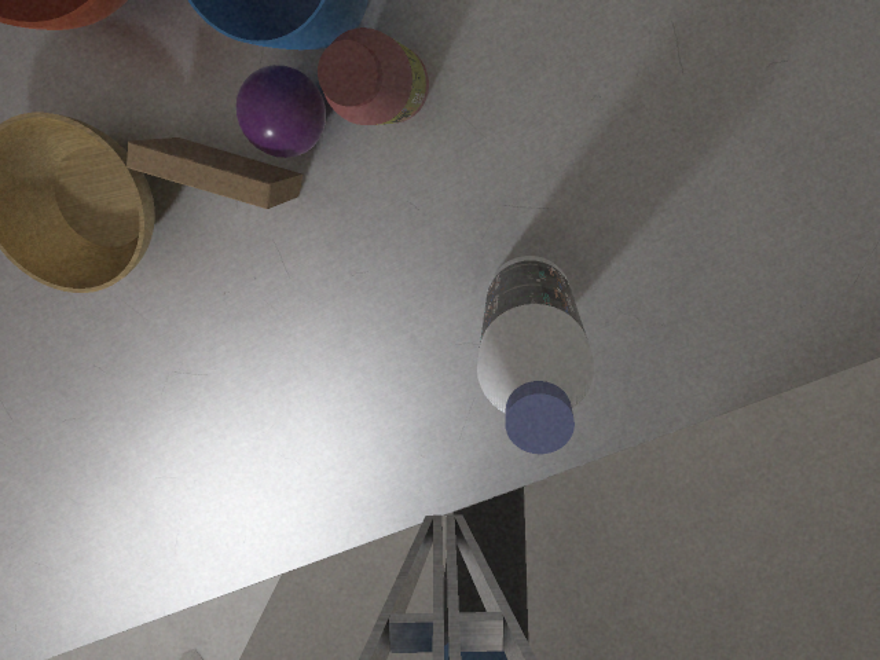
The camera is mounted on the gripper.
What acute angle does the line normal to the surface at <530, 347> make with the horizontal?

25 deg

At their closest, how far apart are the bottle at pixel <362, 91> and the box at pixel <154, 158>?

7 centimetres

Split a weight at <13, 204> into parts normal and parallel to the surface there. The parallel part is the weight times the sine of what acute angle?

66 deg

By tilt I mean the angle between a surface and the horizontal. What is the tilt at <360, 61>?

0 deg

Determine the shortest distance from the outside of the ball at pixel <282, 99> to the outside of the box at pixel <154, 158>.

1 centimetre

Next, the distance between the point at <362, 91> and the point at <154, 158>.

16 centimetres

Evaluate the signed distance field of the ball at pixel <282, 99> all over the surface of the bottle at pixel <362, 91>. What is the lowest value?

2 centimetres

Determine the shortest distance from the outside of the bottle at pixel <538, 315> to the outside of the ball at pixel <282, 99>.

15 centimetres

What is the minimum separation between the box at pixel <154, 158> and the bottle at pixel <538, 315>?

15 centimetres

